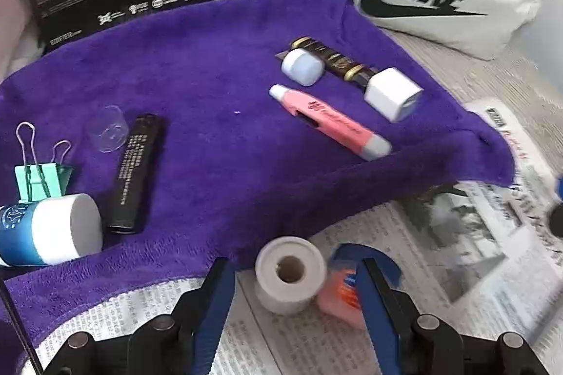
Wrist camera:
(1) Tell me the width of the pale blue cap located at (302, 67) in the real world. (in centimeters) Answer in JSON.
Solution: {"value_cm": 3.1}
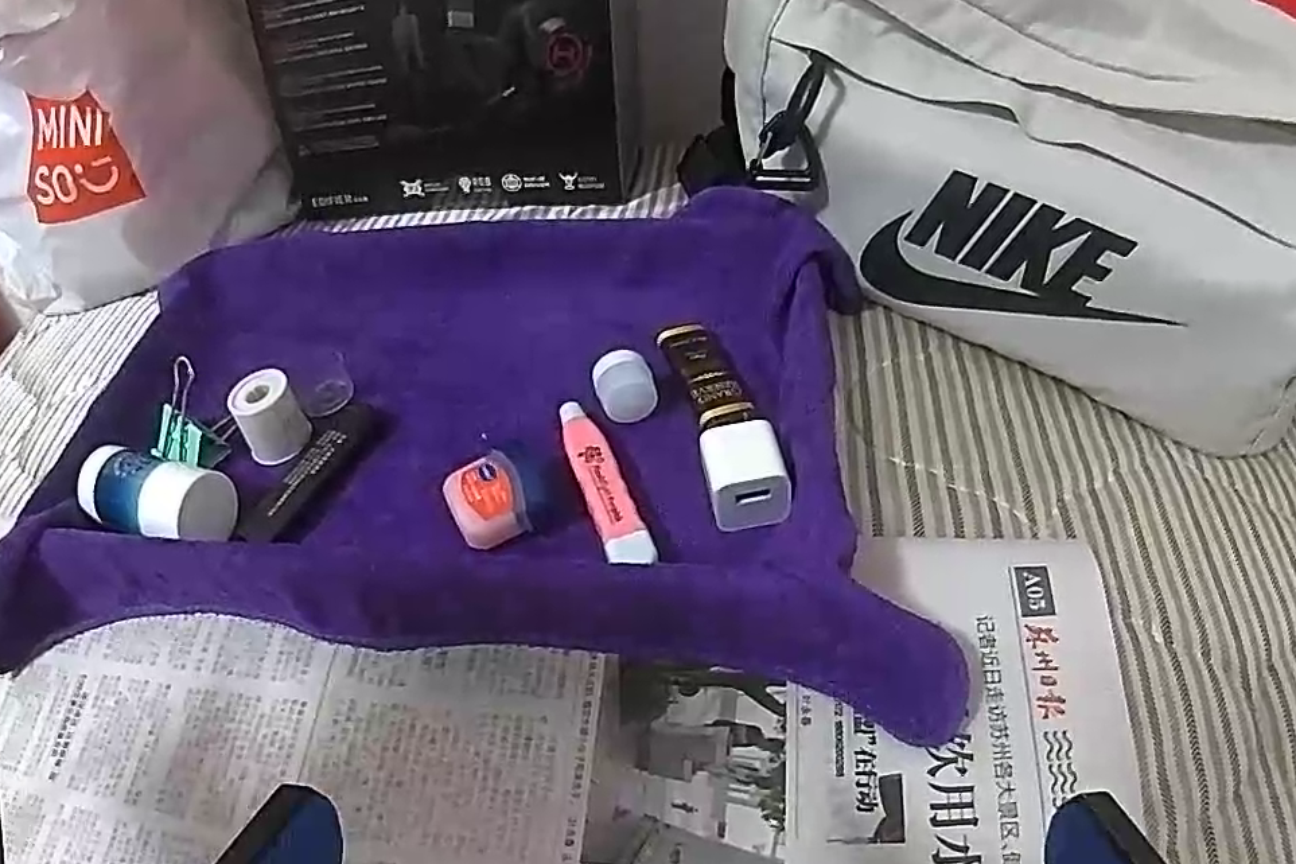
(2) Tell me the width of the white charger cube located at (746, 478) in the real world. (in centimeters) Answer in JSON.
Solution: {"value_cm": 2.8}
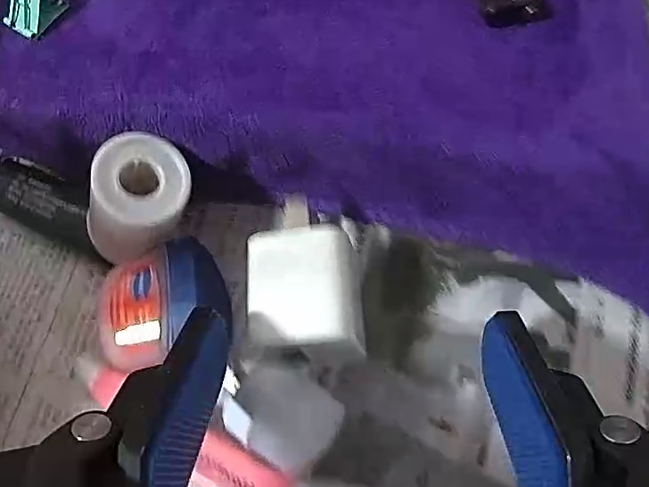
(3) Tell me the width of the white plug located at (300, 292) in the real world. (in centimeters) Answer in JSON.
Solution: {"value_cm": 2.8}
